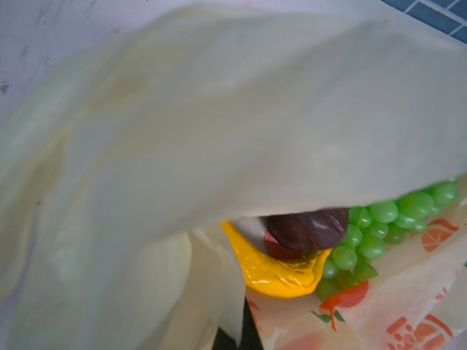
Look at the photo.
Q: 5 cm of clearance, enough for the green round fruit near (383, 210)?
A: Yep
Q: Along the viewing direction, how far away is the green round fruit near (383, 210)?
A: About 18.1 cm
